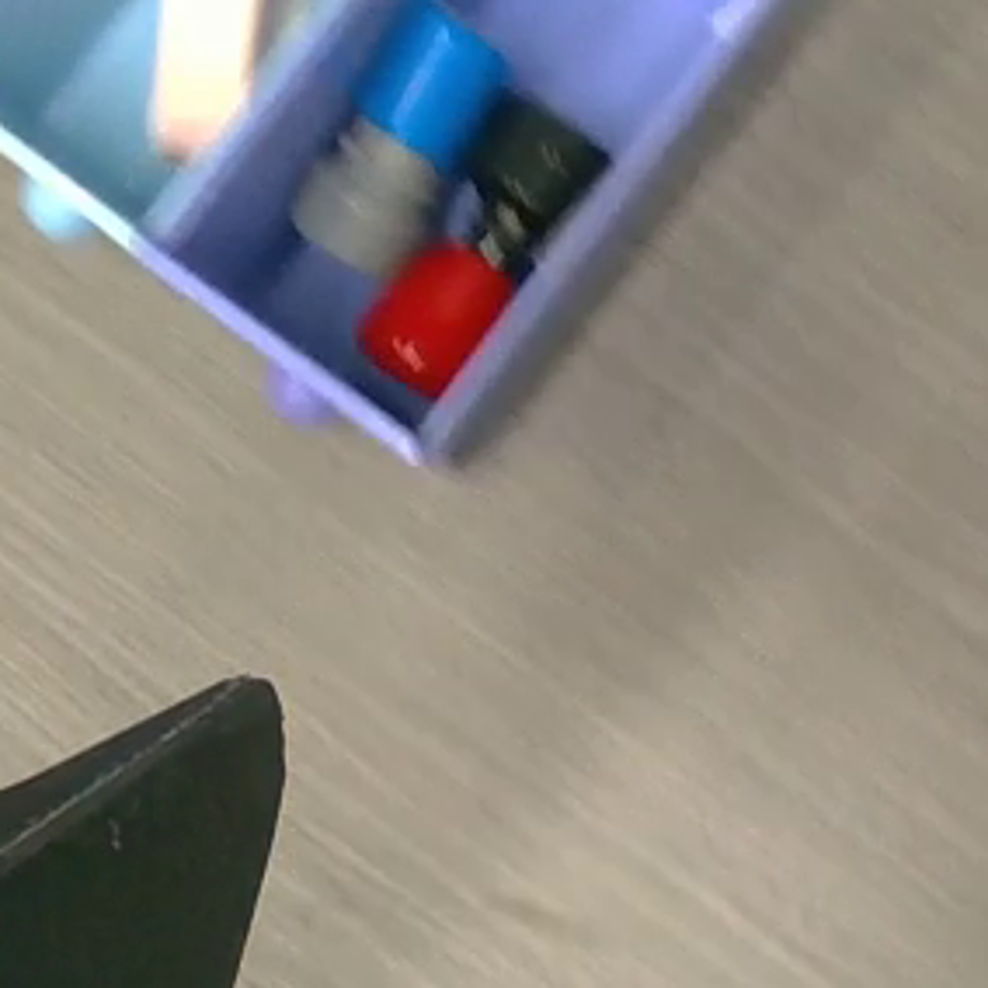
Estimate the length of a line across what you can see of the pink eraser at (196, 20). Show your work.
Physical span ≈ 2.6 cm
Opposite edges: (157, 17), (265, 26)
Span in pixels = √((265 - 157)² + (26 - 17)²) = 108 px
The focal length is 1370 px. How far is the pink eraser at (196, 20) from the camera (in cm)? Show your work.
Depth = focal length × physical span / span in pixels = 1370 × 2.6 / 108 = 33.0 cm
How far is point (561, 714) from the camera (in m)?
0.370
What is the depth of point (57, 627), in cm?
36.5
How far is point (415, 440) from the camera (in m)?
0.298
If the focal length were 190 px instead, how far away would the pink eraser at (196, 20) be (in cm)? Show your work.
Depth = focal length × physical span / span in pixels = 190 × 2.6 / 108 = 4.6 cm
